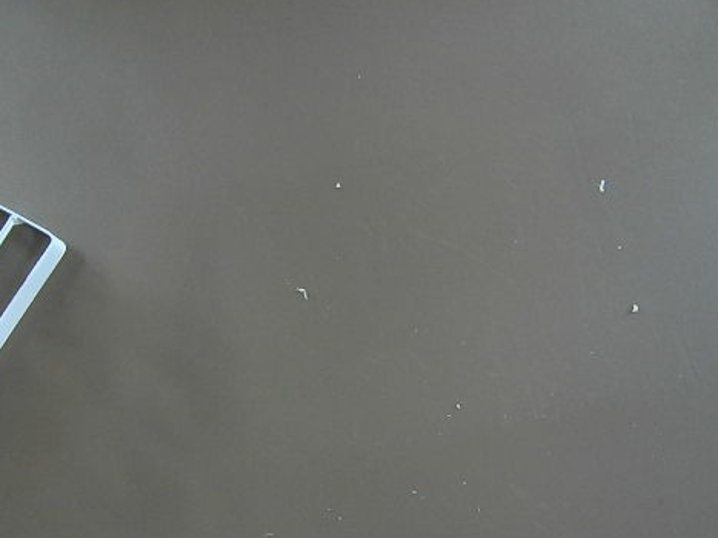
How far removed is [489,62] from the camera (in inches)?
16.38

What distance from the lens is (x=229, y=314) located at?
0.380 m

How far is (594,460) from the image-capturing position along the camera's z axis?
35.3cm

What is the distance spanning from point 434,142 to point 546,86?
7.4 cm

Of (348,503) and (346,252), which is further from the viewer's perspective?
(346,252)

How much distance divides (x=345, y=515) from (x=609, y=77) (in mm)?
285

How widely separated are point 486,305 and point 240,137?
0.165 meters

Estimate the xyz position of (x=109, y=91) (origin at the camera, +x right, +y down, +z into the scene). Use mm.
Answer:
(-139, -99, 416)

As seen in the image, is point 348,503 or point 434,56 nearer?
point 348,503

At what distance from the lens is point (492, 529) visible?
346 mm

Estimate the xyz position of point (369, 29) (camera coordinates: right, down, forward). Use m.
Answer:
(0.007, -0.139, 0.423)

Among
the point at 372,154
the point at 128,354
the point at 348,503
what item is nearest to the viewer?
the point at 348,503

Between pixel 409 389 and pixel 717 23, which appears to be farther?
pixel 717 23

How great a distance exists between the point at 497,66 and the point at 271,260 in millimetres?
172

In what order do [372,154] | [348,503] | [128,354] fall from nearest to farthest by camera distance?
[348,503] → [128,354] → [372,154]

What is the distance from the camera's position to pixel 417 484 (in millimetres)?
353

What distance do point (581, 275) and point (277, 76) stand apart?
8.05 inches

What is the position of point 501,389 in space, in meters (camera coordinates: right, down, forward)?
(0.074, 0.063, 0.364)

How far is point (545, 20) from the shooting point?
423 mm

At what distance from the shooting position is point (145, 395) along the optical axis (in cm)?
36.9

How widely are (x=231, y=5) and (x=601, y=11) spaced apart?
21.8 cm

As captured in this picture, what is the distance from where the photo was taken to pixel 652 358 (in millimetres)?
366

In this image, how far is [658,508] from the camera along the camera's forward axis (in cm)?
34.6
